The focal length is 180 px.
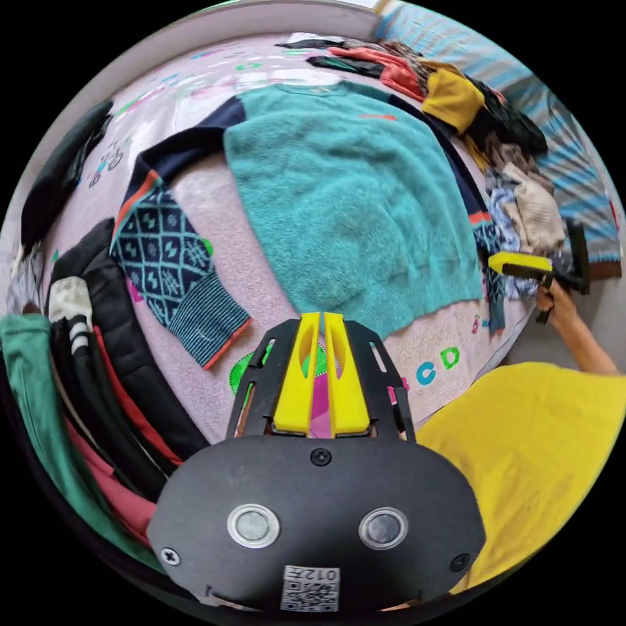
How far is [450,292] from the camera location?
32.3 cm

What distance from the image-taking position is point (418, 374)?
0.317 m

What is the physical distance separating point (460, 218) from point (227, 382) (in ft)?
2.059

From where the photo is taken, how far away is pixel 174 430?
0.235 m

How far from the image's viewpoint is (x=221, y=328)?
245 mm

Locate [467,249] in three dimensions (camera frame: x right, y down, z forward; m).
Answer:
(0.375, -0.170, 0.338)

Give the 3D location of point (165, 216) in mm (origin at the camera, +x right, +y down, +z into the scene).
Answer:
(-251, -172, 216)

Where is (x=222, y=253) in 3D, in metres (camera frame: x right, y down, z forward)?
(-0.144, -0.101, 0.253)

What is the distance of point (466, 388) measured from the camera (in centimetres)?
33.8

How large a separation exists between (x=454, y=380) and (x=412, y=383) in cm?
13.1

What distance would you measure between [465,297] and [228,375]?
50.2 cm

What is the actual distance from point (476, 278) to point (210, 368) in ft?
1.967

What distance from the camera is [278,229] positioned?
258mm

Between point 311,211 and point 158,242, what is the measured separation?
257mm

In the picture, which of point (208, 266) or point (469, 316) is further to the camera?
point (469, 316)

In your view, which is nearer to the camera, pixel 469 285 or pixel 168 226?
pixel 168 226

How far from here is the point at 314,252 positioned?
260 millimetres

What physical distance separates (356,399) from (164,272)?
31.0cm

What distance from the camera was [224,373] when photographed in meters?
0.260

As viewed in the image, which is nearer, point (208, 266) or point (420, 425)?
point (208, 266)

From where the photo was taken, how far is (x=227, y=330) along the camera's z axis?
24.7 centimetres
